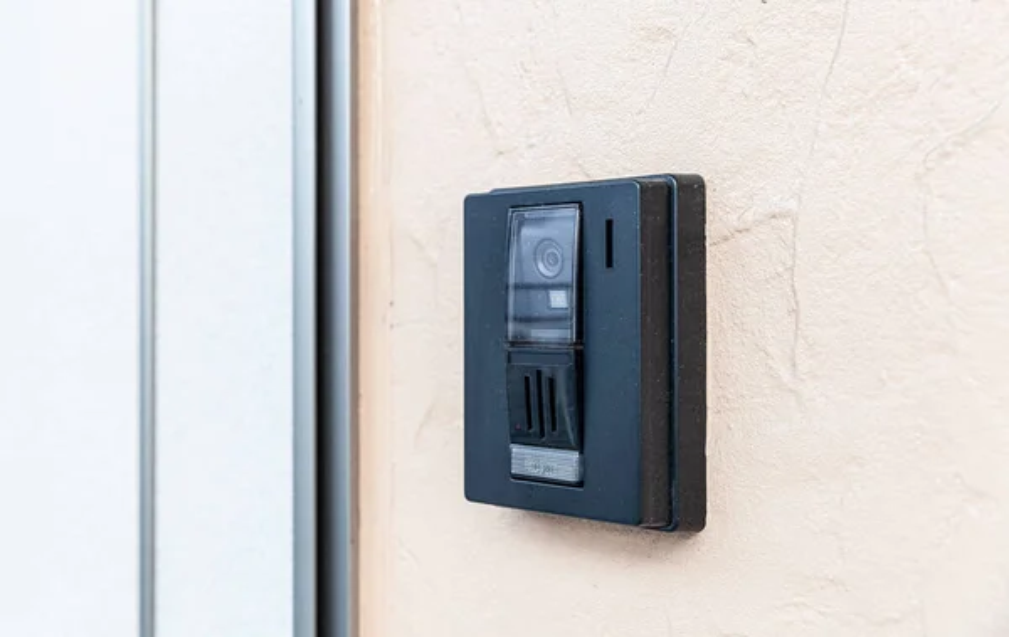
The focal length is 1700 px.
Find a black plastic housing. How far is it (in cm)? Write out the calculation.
Location: (606, 360)
Edges: (592, 518), (602, 182)
Size in the image = √((602 − 592)² + (518 − 182)²) = 336 px
Physical size ≈ 12.9 cm
Depth = focal length × physical size / size in the image = 1700 × 12.9 / 336 = 65.3 cm
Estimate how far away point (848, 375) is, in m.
0.613
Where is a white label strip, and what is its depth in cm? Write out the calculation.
Location: (547, 464)
Edges: (512, 459), (581, 469)
Size in the image = √((581 − 512)² + (469 − 459)²) = 70 px
Physical size ≈ 2.8 cm
Depth = focal length × physical size / size in the image = 1700 × 2.8 / 70 = 68.0 cm
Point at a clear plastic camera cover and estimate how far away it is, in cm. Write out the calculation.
Location: (544, 274)
Edges: (540, 342), (545, 207)
Size in the image = √((545 − 540)² + (342 − 207)²) = 135 px
Physical size ≈ 5.3 cm
Depth = focal length × physical size / size in the image = 1700 × 5.3 / 135 = 66.7 cm
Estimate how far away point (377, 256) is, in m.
0.786
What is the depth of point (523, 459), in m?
0.684
